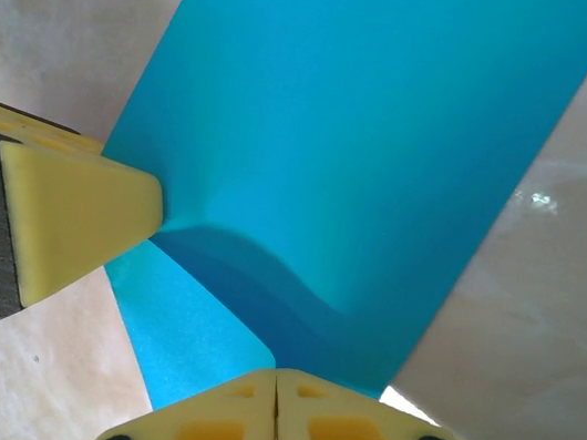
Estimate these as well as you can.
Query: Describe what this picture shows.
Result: A bent or folded blue sheet lies on a pale, shiny surface, with a yellow gripper finger touching its left edge and another pair of yellow fingers at the bottom of the view.
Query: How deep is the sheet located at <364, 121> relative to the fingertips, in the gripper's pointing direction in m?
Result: ~0.027 m
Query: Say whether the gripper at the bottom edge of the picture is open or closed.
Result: It is closed, with its two fingers meeting in the middle.
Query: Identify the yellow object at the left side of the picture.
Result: It looks like a yellow gripper finger with a rounded tip.
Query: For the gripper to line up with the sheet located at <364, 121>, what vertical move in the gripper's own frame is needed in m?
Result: up by 0.051 m
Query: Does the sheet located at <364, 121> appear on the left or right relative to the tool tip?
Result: right
